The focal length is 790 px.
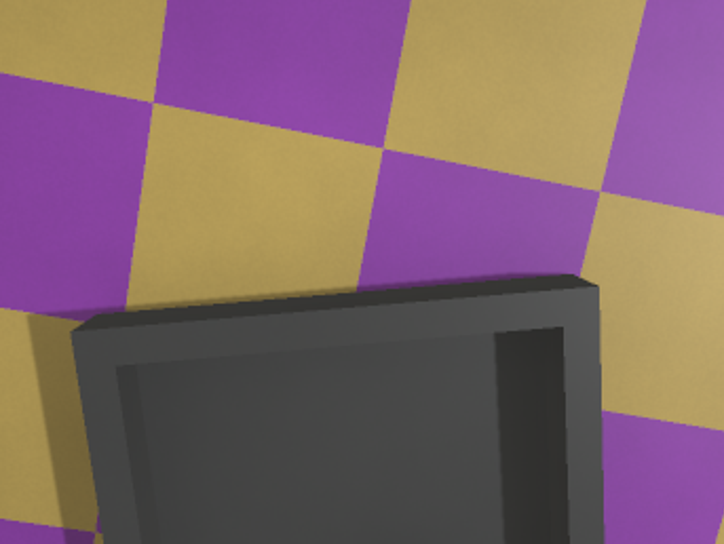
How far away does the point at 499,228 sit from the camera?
0.521 ft

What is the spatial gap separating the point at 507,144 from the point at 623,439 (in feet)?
0.222

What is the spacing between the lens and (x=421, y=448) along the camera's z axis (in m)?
0.161

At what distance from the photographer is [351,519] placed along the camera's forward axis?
163 mm

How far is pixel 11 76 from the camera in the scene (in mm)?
151

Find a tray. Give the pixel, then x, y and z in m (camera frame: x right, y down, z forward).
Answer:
[347, 486], at (-0.003, 0.045, 0.162)

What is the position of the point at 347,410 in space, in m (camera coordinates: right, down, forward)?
(-0.003, 0.028, 0.160)

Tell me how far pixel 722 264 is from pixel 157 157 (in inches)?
4.58

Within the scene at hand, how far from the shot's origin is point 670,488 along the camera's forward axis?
0.552 feet

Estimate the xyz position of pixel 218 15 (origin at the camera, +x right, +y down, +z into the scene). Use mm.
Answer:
(-27, -48, 151)

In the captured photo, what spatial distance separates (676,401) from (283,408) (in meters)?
0.083

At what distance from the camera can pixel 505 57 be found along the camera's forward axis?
0.506 feet

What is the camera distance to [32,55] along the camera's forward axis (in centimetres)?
15.1

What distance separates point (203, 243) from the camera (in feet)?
0.514
